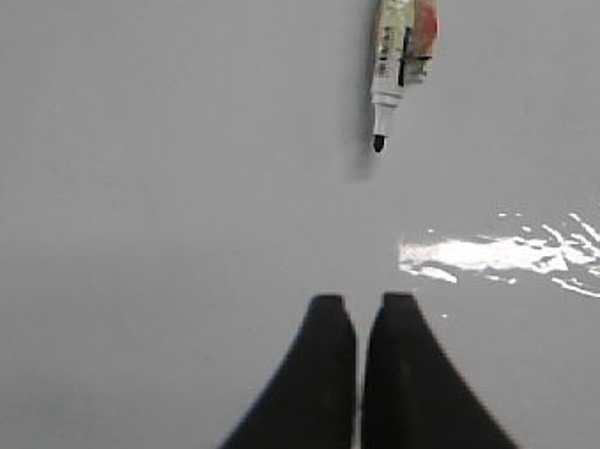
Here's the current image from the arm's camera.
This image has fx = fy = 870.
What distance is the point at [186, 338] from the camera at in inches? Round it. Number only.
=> 16
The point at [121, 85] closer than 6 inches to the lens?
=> No
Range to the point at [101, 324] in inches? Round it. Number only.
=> 16
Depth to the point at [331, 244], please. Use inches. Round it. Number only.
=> 16
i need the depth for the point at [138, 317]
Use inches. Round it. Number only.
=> 16
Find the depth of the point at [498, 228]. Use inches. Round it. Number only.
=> 16
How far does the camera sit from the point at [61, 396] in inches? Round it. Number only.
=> 16
